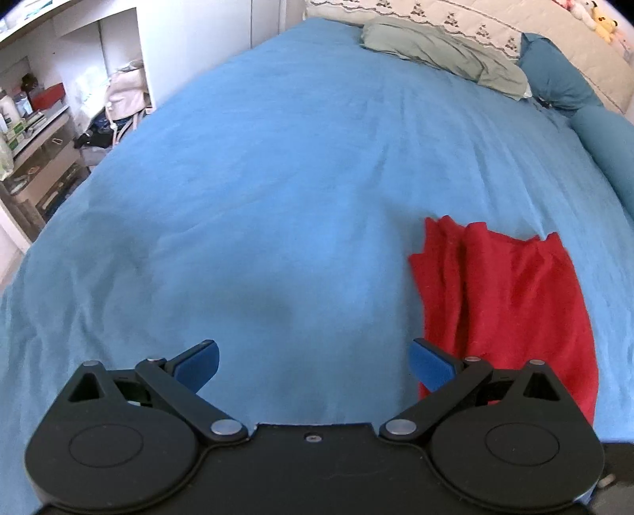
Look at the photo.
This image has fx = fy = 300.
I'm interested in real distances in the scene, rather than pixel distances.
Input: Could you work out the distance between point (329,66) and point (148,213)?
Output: ~56.5cm
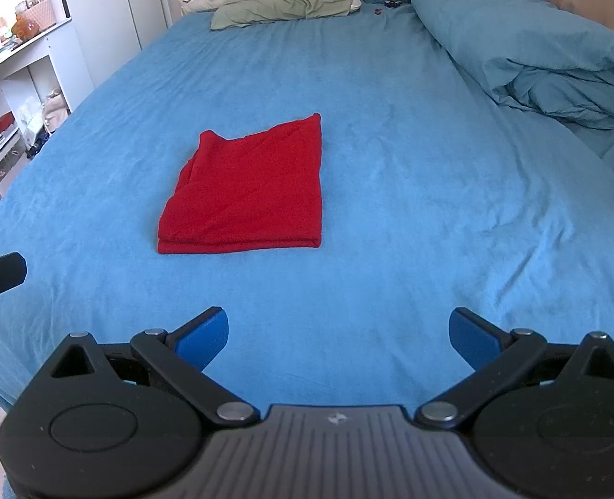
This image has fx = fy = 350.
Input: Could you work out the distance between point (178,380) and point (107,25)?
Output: ~167.0cm
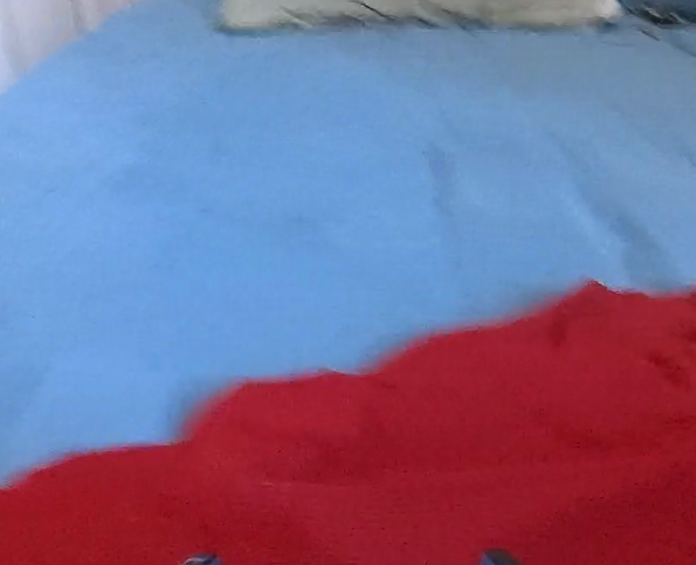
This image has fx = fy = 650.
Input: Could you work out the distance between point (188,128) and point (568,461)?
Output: ~46.1cm
